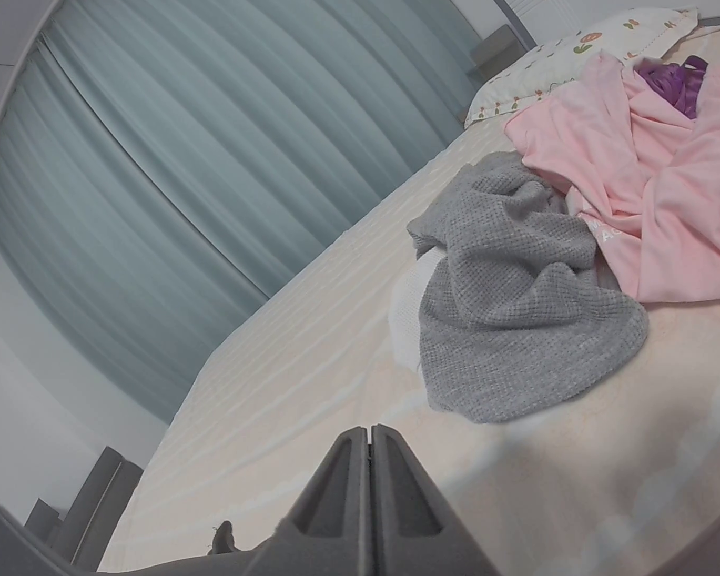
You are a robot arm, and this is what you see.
camera to point [284, 356] distance pls
[1] 434 cm
[2] 49 cm
[3] 101 cm
[4] 210 cm
[2] 49 cm
camera to point [232, 215] distance pls
[1] 258 cm
[2] 181 cm
[3] 127 cm
[4] 90 cm
[3] 127 cm
camera to point [326, 63] distance pls
[1] 216 cm
[2] 102 cm
[2] 102 cm
camera to point [113, 352] distance pls
[1] 109 cm
[2] 165 cm
[2] 165 cm
camera to point [245, 486] distance pls
[1] 17 cm
[2] 26 cm
[3] 40 cm
[2] 26 cm
